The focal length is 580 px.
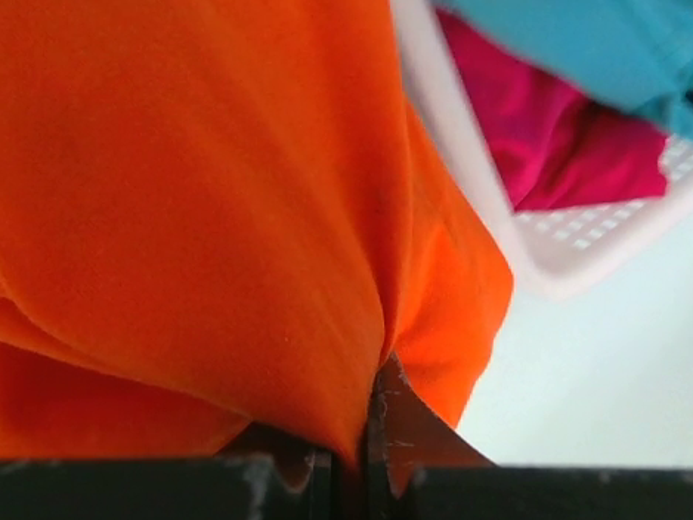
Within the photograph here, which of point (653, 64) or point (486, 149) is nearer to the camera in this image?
point (486, 149)

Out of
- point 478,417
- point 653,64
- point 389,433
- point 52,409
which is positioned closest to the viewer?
point 389,433

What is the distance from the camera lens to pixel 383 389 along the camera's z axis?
107mm

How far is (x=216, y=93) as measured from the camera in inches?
4.30

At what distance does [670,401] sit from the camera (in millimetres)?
511

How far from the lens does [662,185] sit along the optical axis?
0.306 m

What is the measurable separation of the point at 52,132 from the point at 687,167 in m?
0.326

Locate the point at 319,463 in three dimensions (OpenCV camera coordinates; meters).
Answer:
(-0.003, 0.027, 0.074)

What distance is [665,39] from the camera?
294mm

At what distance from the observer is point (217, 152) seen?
4.09 inches

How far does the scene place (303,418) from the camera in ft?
0.301

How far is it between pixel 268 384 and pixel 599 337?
0.426 meters

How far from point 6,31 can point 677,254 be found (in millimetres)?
500

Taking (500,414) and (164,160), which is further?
(500,414)

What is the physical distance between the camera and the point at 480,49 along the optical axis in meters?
0.282

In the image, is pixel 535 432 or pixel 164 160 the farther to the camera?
pixel 535 432

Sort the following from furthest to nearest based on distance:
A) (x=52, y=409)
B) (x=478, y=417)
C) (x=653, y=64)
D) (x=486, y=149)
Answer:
(x=478, y=417)
(x=653, y=64)
(x=486, y=149)
(x=52, y=409)

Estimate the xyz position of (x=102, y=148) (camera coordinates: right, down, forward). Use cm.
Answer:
(-4.2, -1.9, 10.1)

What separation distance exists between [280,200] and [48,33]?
5.0cm

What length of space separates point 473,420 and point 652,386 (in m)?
0.193

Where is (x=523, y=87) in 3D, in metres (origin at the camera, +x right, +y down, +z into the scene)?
(0.088, -0.086, 0.288)

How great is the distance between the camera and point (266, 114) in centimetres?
11.3

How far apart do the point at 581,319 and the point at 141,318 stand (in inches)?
16.20
